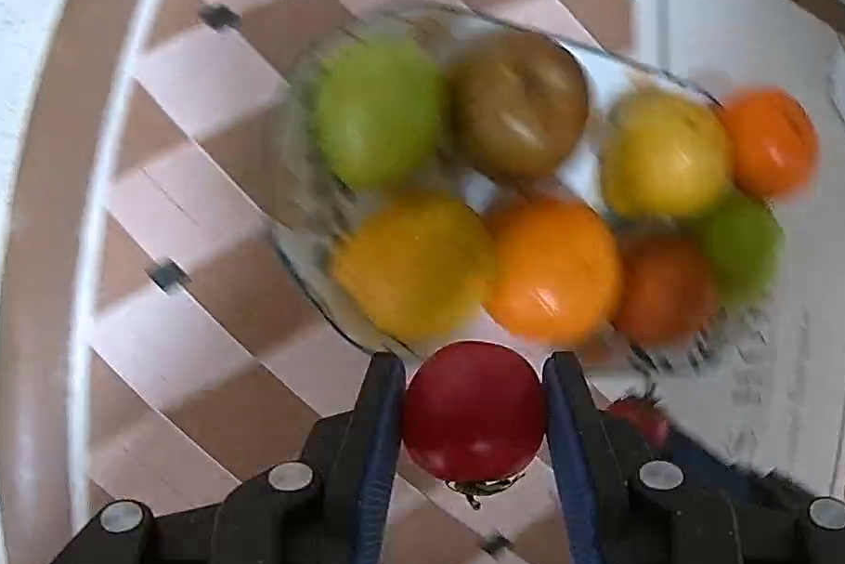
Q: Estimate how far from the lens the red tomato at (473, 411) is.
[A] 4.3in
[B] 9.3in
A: A
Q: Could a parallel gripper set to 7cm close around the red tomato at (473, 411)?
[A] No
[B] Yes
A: B
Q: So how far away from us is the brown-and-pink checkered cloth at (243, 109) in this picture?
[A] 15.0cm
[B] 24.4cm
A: B
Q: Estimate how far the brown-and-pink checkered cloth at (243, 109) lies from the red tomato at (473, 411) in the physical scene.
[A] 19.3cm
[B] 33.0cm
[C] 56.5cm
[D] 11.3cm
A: A
